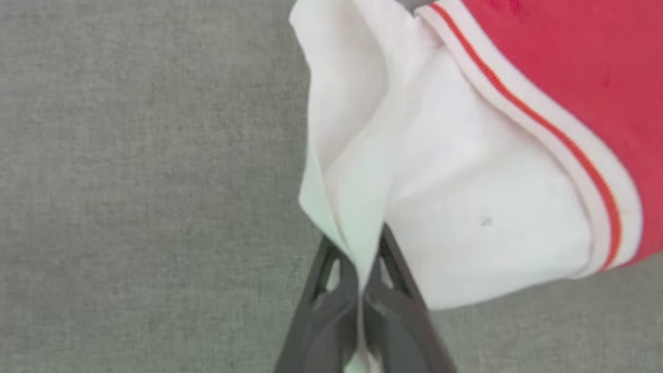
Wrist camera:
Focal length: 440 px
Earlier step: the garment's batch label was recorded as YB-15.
Prompt: in the picture how much farther away the point at (659,337) is than the point at pixel (419,176)
(Unit: mm) No need to be exact. Leave out the unit.
Response: 27

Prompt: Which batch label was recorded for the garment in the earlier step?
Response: The recorded batch label was YB-15.

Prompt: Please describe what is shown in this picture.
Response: A dark gripper holds the edge of a piece of white fabric, with red fabric and striped trim beside it, above a grey surface.

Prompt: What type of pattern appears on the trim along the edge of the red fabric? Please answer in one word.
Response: Striped

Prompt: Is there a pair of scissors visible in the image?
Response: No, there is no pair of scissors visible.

